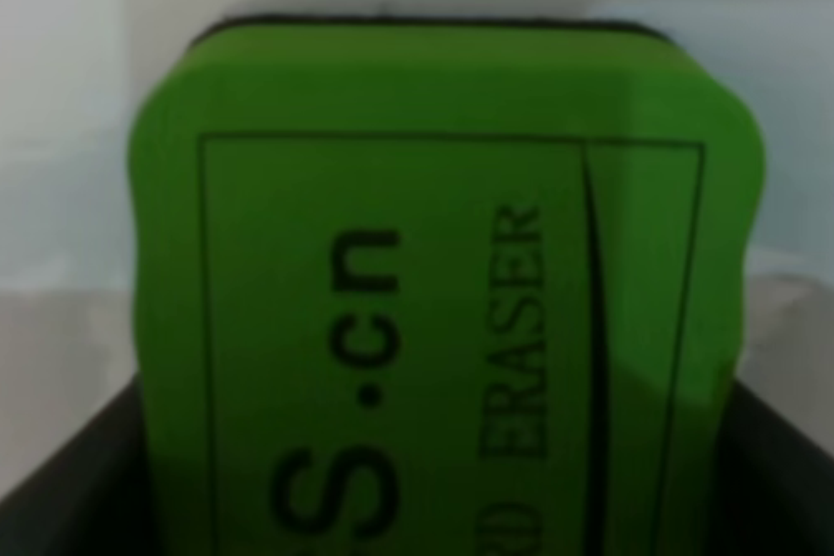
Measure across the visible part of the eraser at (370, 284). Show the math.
True size: about 5.6 cm
Edge pixels: (136, 284), (742, 284)
Apparent size = 742 - 136 = 606 px
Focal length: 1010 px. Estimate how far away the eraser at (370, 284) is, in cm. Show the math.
Depth = focal length * true size / apparent size = 1010 * 5.6 / 606 = 9.3 cm
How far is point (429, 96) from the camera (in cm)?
9.0
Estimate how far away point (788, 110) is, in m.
0.122
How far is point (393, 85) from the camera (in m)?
0.089
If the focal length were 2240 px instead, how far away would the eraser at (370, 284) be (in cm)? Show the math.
Depth = focal length * true size / apparent size = 2240 * 5.6 / 606 = 20.7 cm
